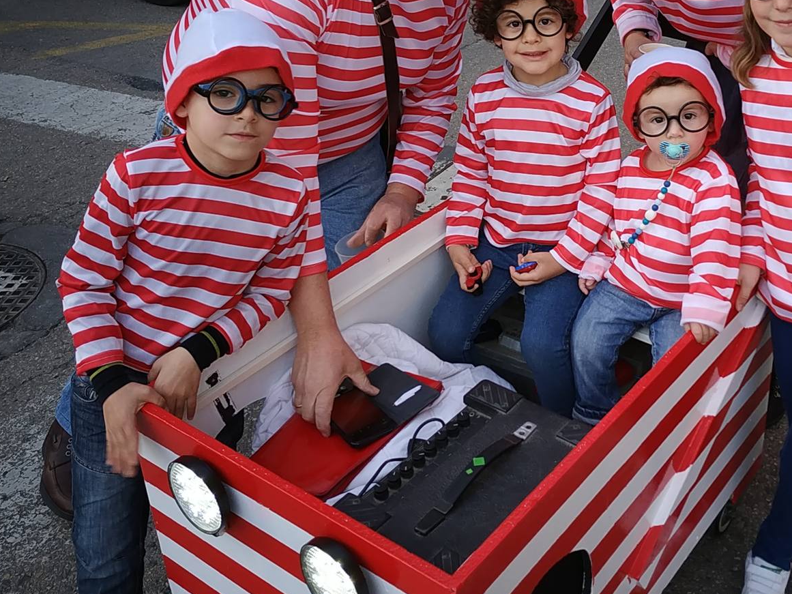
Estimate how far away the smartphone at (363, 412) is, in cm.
225.2
